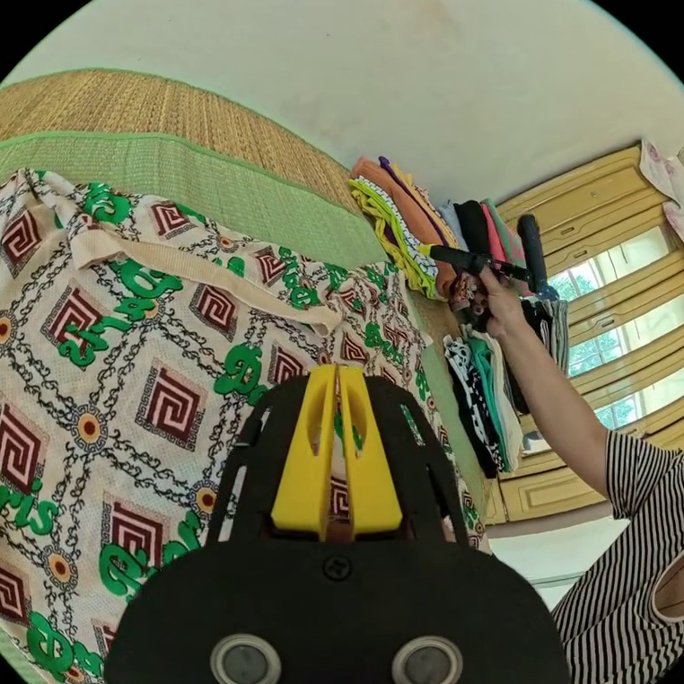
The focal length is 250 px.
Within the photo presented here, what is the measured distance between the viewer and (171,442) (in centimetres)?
13.1

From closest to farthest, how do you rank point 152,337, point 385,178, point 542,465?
1. point 152,337
2. point 385,178
3. point 542,465

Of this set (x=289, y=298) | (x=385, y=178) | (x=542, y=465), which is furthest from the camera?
(x=542, y=465)

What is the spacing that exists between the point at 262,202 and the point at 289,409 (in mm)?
336

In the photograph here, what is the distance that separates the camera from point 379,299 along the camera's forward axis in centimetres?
45.5

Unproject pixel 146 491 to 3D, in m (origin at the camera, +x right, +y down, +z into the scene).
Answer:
(-0.119, 0.085, 0.106)

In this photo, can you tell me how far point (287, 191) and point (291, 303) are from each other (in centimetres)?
24.4

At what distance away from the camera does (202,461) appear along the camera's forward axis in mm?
140

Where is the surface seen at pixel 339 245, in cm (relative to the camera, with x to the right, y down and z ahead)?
(-0.3, -17.1, 43.6)

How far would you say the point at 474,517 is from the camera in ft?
1.27

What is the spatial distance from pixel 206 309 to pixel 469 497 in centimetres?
53.8

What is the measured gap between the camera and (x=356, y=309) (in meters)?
0.38

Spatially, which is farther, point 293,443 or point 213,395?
point 213,395

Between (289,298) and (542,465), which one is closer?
(289,298)

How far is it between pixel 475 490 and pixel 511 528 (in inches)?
58.13

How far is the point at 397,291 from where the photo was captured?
0.52m

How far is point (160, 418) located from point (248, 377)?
78 millimetres

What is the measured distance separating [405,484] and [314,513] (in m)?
0.03

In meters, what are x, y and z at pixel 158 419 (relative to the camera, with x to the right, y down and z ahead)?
(-0.119, 0.046, 0.133)

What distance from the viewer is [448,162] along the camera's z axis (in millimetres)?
816

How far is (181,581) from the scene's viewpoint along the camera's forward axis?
0.107 ft

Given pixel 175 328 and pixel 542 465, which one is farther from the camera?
pixel 542 465

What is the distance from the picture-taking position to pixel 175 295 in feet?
0.57
